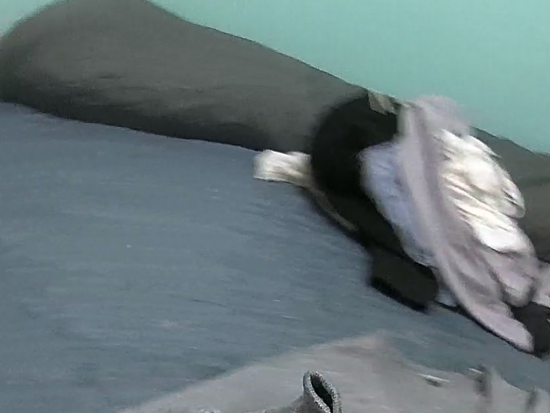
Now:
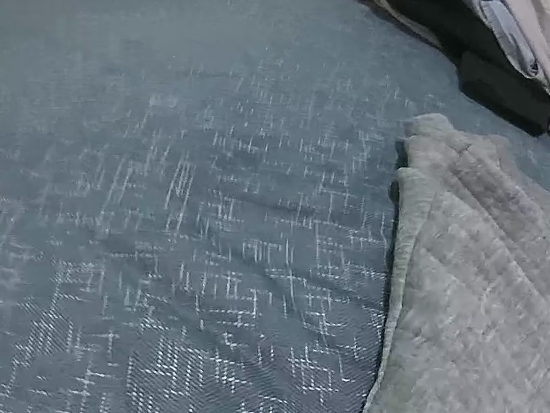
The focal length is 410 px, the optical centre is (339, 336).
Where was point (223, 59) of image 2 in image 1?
[200, 283]
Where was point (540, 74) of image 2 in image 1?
[429, 259]
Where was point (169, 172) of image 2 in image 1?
[179, 383]
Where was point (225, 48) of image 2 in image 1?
[200, 270]
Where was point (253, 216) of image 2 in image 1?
[226, 412]
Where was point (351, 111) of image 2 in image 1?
[282, 326]
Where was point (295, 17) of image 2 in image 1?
[248, 227]
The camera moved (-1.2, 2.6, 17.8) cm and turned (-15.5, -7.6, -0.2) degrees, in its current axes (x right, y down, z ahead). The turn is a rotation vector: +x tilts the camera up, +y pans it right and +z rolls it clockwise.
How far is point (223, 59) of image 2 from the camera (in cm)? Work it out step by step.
Same point in image 1: (200, 283)
Lens distortion: too large to triangulate
Depth by eye: about 23.7 cm
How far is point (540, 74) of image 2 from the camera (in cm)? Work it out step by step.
Same point in image 1: (429, 259)
Lens distortion: too large to triangulate
Depth by eye: about 35.7 cm
